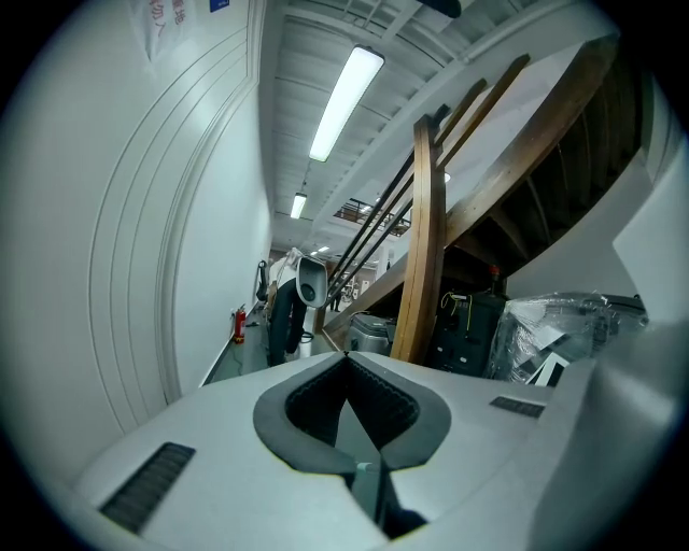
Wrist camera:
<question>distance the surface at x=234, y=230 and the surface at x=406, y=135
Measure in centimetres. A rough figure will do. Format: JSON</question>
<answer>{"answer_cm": 212}</answer>
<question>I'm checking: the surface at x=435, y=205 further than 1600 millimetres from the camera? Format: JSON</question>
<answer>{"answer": false}</answer>
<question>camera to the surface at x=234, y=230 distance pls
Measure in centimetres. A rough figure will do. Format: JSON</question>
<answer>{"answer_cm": 157}</answer>
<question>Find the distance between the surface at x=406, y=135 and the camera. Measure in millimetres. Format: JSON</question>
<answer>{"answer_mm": 1356}</answer>
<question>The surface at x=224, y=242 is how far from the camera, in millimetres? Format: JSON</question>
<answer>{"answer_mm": 1354}</answer>
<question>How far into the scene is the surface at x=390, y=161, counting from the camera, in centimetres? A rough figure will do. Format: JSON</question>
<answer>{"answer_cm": 183}</answer>
